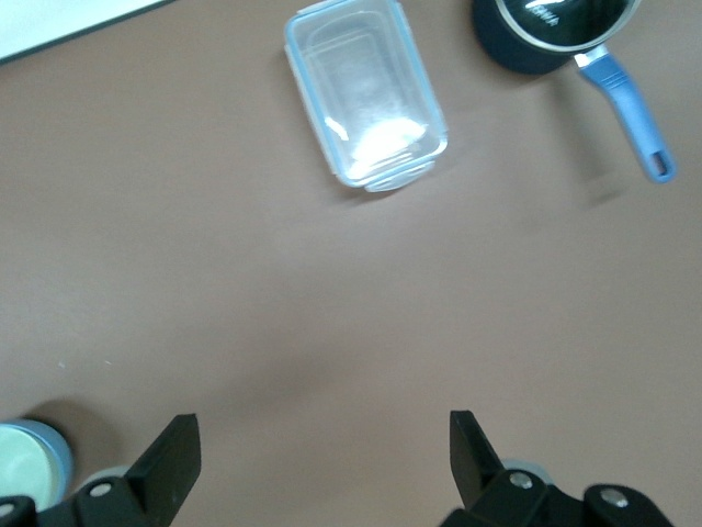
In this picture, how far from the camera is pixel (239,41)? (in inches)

21.1

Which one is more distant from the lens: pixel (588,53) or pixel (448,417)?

pixel (448,417)

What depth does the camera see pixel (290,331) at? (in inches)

22.4

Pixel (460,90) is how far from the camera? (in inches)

21.8

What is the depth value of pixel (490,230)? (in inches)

22.6

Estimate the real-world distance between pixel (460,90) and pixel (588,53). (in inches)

5.9

